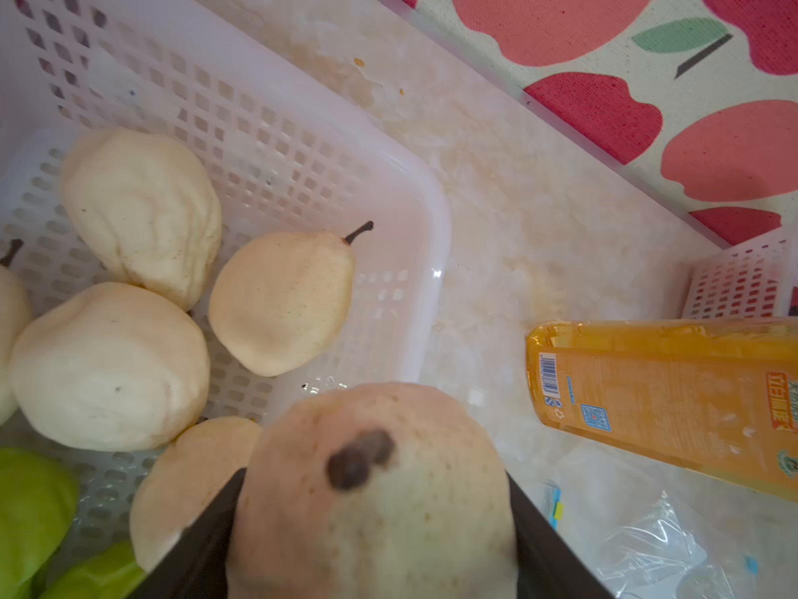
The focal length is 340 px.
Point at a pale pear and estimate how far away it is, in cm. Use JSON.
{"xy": [373, 498], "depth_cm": 6.3}
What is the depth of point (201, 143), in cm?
18.5
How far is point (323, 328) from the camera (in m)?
0.179
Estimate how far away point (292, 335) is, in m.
0.171
